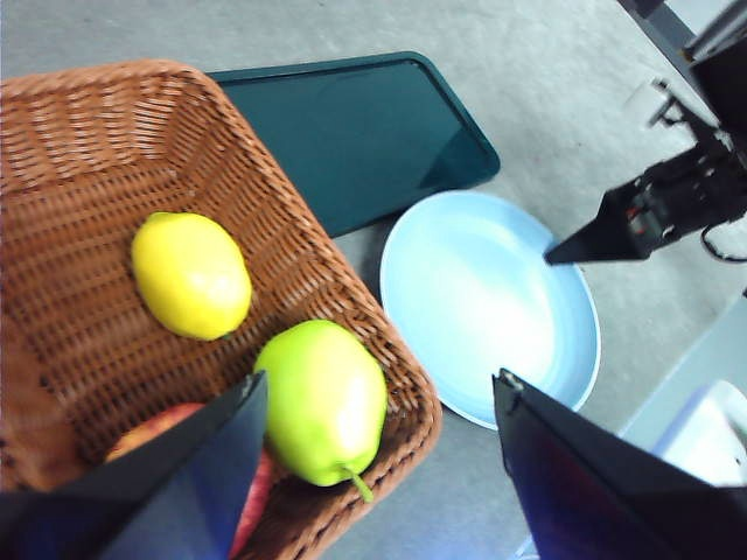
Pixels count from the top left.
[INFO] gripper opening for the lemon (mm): 58
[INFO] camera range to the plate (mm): 445
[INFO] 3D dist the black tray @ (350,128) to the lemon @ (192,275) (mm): 241
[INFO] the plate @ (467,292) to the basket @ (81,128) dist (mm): 300
